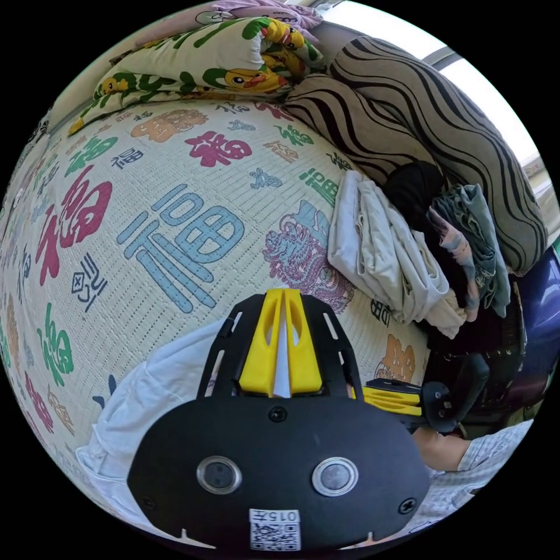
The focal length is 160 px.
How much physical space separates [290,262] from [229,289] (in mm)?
96

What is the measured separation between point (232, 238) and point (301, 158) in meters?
0.293

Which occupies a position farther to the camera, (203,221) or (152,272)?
(203,221)

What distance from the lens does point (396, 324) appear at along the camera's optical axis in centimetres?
31.3

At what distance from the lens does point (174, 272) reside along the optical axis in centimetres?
17.6

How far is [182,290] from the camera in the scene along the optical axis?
17.6 cm

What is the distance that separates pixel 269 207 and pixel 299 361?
0.246 m

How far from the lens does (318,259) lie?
0.261m

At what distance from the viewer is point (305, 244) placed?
25.9 cm

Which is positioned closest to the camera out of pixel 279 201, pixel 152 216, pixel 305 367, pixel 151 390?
pixel 305 367

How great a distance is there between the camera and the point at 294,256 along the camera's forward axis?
24.5cm

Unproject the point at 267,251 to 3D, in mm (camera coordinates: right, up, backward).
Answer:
(-22, 51, -230)

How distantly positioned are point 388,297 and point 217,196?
341 mm

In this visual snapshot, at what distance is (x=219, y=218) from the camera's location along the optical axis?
214mm

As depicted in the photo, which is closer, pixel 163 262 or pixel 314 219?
pixel 163 262

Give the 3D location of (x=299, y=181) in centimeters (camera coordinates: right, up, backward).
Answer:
(3.4, 21.9, -29.9)

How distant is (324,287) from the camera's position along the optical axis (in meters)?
0.251

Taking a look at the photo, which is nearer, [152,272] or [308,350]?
[308,350]

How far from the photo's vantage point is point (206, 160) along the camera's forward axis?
0.229 metres

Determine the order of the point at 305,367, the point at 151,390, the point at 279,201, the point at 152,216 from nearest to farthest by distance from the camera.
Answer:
1. the point at 305,367
2. the point at 151,390
3. the point at 152,216
4. the point at 279,201

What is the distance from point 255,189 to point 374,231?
0.719 ft

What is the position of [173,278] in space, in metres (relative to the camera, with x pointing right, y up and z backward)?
(-0.133, 0.010, -0.174)

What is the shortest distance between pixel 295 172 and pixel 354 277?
25.2 centimetres
